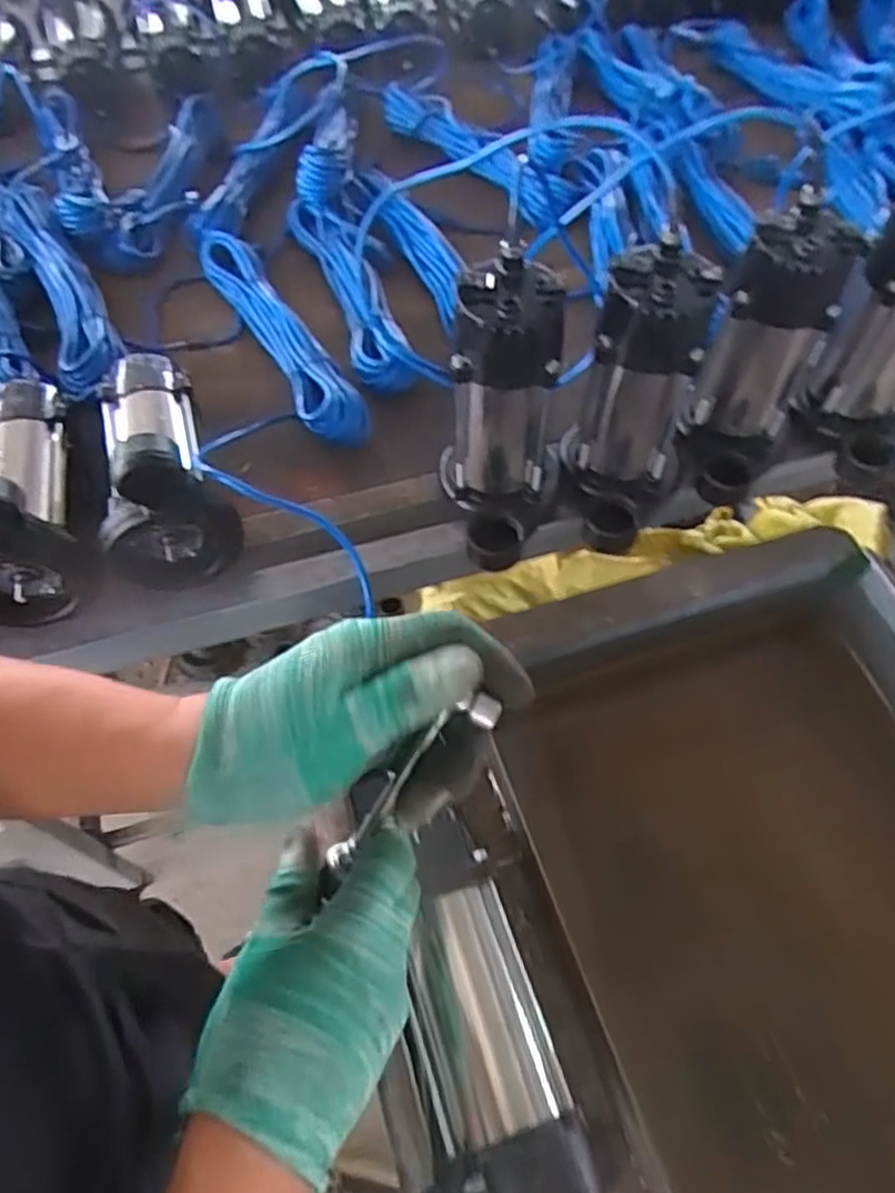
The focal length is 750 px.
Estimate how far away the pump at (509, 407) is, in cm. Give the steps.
Opposite edges: (509, 245), (492, 571)
Real span ~ 28.6 cm
Span in pixels = sqrt((509 - 492)**2 + (571 - 245)**2) = 326 px
Distance from the camera = focal length * real span / span in pixels = 750 * 28.6 / 326 = 65.8 cm
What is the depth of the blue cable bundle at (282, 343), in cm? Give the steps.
Opposite edges: (203, 234), (360, 444)
Real span ~ 29.8 cm
Span in pixels = sqrt((360 - 203)**2 + (444 - 234)**2) = 262 px
Distance from the camera = focal length * real span / span in pixels = 750 * 29.8 / 262 = 85.3 cm
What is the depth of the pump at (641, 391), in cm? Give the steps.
Opposite edges: (674, 230), (600, 552)
Real span ~ 29.1 cm
Span in pixels = sqrt((674 - 600)**2 + (552 - 230)**2) = 330 px
Distance from the camera = focal length * real span / span in pixels = 750 * 29.1 / 330 = 66.1 cm
